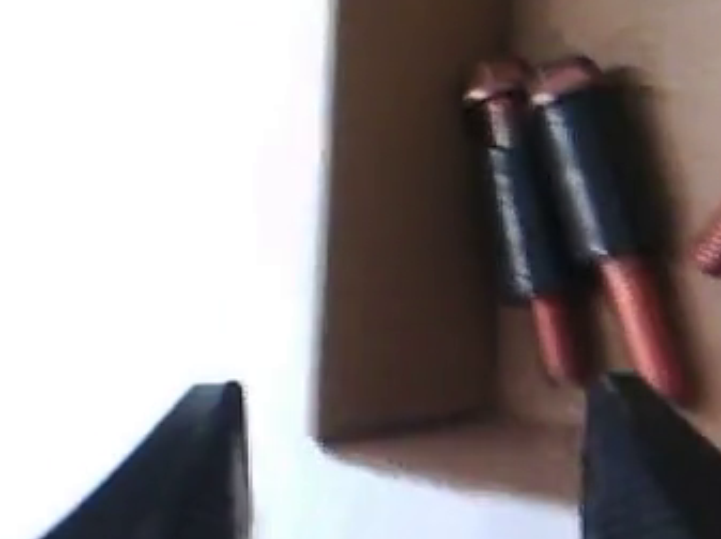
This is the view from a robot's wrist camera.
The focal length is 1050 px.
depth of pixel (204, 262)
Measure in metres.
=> 0.388 metres
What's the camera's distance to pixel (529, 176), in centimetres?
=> 23.1 centimetres
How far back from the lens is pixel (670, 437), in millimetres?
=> 97 millimetres
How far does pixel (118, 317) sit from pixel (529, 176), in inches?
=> 10.3 inches
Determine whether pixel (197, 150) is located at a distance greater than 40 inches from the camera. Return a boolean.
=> false
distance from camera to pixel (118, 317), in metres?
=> 0.449 metres
